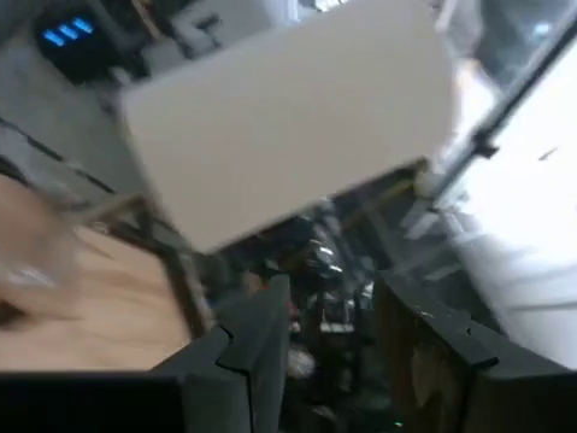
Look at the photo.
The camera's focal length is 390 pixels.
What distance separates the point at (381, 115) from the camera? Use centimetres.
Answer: Maybe 31.8 centimetres.
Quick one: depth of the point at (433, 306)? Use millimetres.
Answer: About 81 millimetres.
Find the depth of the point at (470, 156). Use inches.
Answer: I'd say 95.1 inches.
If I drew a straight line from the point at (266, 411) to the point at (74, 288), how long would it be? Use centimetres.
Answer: 38.6 centimetres or so.
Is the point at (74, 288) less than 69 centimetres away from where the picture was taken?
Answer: yes
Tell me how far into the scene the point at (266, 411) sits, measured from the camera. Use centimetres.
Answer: Roughly 6.9 centimetres.
